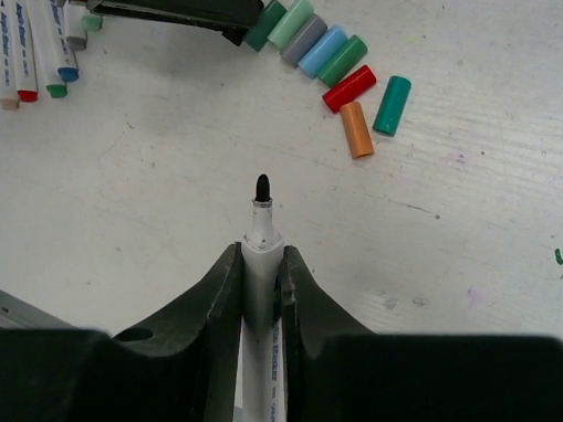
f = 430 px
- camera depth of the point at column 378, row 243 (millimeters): 247
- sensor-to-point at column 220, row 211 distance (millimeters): 279
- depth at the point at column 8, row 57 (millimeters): 326
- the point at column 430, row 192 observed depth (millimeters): 236
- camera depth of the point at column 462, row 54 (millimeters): 228
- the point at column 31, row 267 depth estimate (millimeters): 335
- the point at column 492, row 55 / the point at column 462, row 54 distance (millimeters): 15
